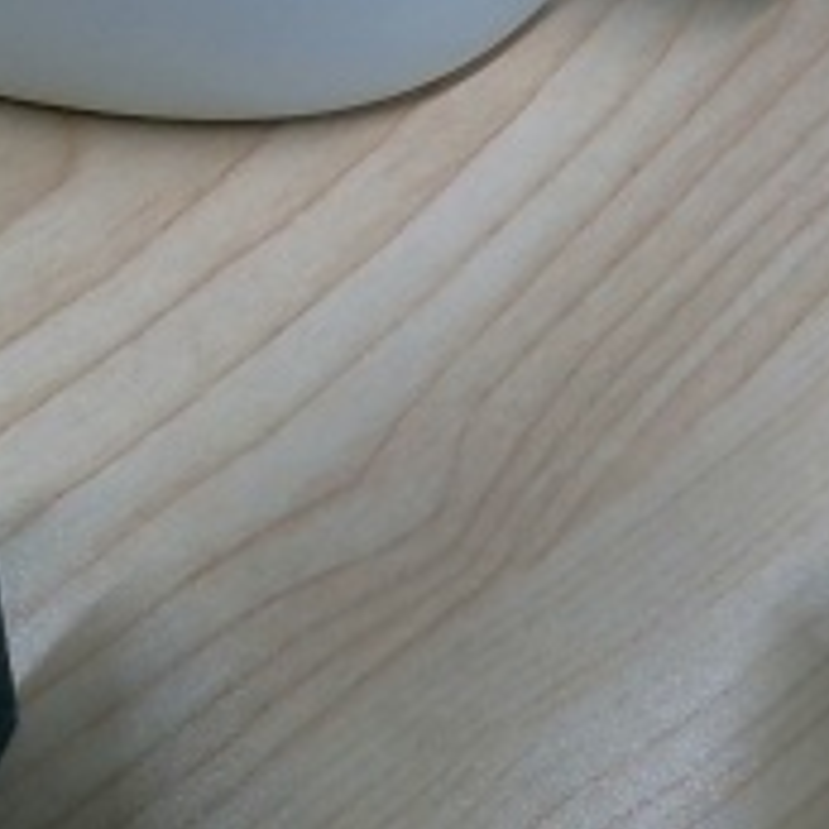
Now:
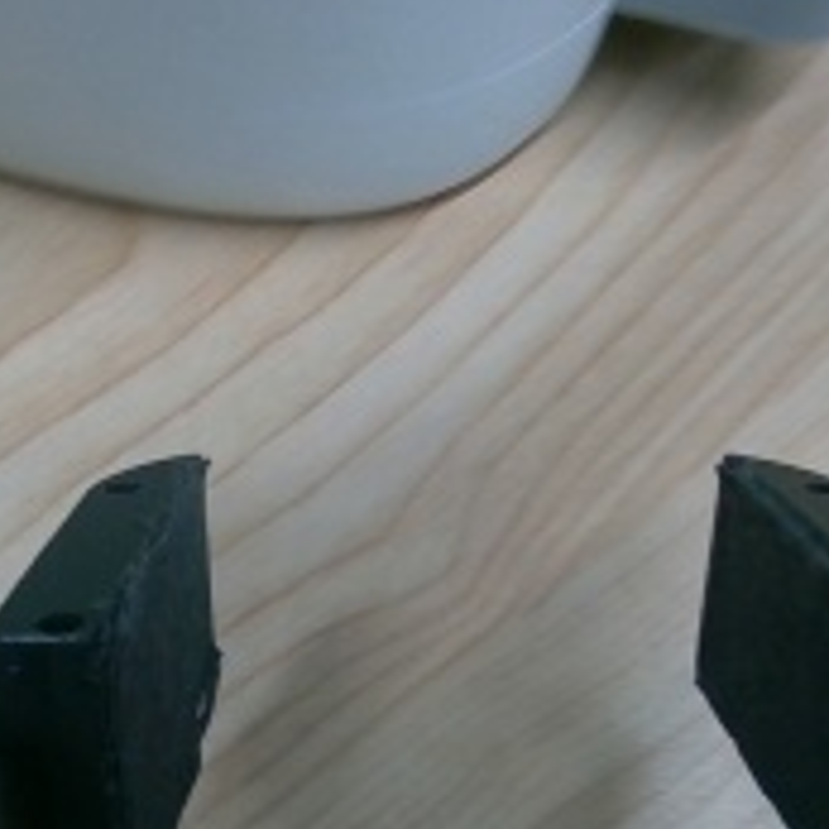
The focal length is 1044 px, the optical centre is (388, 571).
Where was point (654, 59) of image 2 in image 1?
out of view
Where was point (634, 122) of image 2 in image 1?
out of view
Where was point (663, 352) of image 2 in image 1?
[691, 258]
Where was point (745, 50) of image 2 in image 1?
out of view
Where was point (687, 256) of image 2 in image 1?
[720, 147]
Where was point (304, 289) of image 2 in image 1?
[270, 201]
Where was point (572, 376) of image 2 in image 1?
[582, 289]
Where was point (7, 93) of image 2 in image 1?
out of view
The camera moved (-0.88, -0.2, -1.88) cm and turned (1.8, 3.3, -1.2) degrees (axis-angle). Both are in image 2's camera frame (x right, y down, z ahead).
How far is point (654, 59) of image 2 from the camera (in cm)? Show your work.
Match in image 1: out of view, so can't triangulate
Depth by eye: about 16.9 cm
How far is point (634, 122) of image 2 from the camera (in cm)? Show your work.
Match in image 1: out of view, so can't triangulate
Depth by eye: about 16.2 cm
